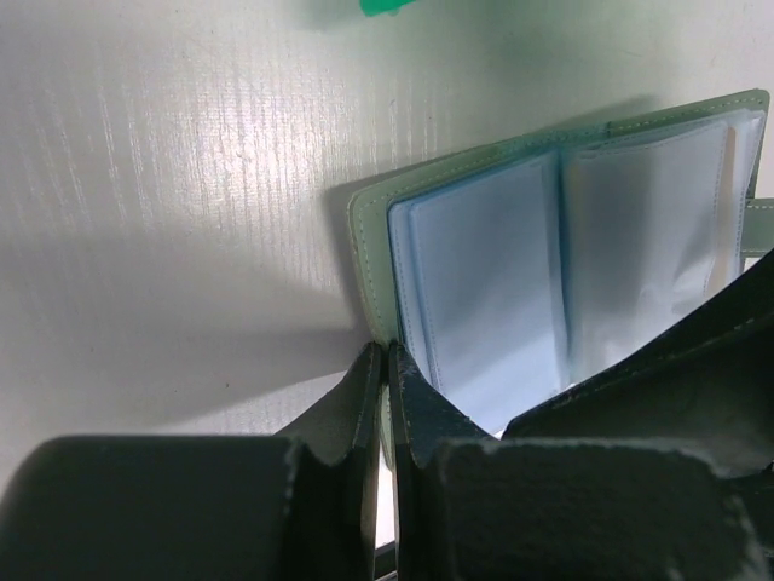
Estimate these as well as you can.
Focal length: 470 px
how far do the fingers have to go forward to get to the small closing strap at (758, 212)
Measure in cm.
6.2 centimeters more.

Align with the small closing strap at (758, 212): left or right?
I'd say right.

